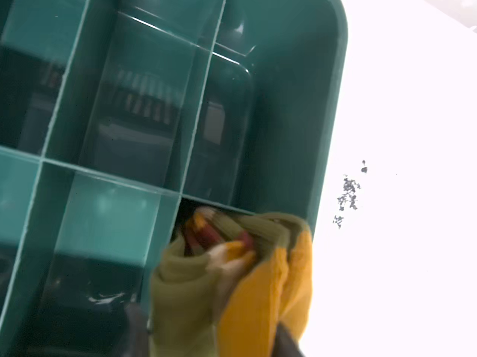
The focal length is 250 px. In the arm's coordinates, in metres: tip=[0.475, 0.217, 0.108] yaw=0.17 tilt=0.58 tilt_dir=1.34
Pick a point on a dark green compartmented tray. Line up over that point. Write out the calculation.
Dark green compartmented tray: at (76, 98)
Going straight down, the gripper lands at: (203, 325)
Offset right in the picture ≈ -0.055 m
Offset up in the picture ≈ 0.092 m
Picture right, in the arm's axes = (cos(yaw), sin(yaw)) = (cos(0.17), sin(0.17)) = (0.986, 0.169)
Picture up, in the arm's axes = (-sin(yaw), cos(yaw)) = (-0.169, 0.986)
Move = offset right * picture right + offset up * picture up = -0.055 * (0.986, 0.169) + 0.092 * (-0.169, 0.986) = (-0.070, 0.081) m
New position = tip + move = (0.475, 0.217) + (-0.070, 0.081) = (0.405, 0.298) m
Length of the move = sqrt((-0.070)^2 + 0.081^2) = 0.107 m
Lined up already (within 0.02 m)? 0.107 >= 0.02, so no
